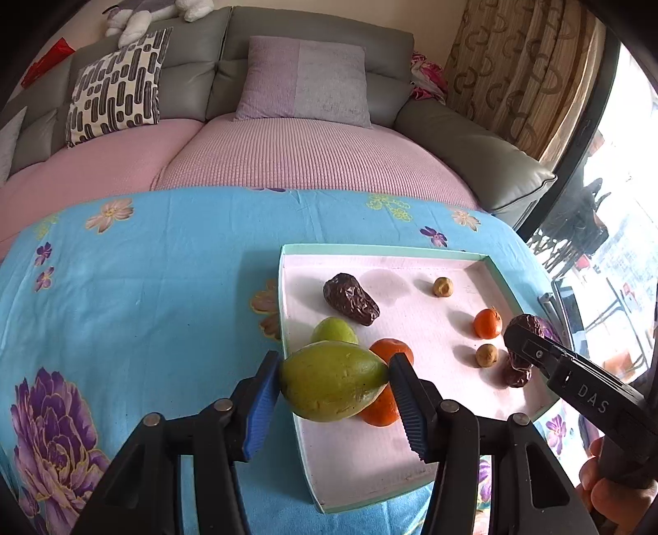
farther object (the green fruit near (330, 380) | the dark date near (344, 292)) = the dark date
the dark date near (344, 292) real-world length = 2.1 in
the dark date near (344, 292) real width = 1.2 in
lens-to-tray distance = 6.2 in
